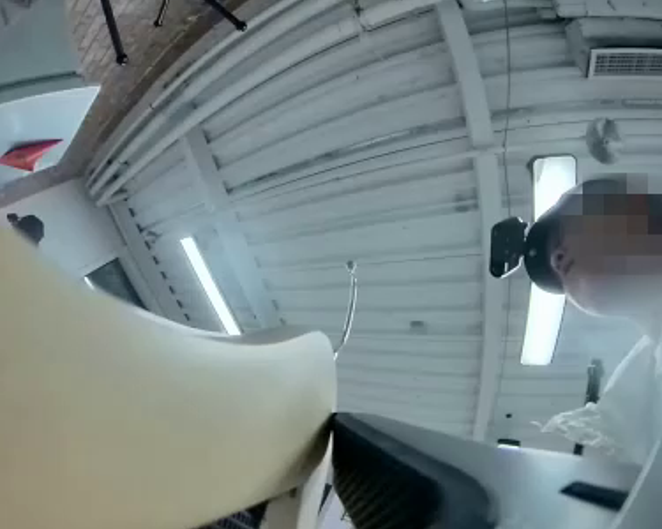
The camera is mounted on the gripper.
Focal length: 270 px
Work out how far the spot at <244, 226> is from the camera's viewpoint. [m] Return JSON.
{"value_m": 2.3}

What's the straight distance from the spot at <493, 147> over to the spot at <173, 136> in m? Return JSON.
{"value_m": 2.0}

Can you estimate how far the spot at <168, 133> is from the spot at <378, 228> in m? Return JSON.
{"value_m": 1.7}

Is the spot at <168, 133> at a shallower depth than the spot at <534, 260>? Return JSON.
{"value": false}

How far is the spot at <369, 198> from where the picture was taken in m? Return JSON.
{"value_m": 1.8}

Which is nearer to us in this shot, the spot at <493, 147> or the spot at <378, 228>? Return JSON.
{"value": "spot at <493, 147>"}

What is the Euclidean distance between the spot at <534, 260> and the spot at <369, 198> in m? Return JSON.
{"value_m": 1.5}

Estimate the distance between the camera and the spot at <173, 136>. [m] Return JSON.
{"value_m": 1.6}

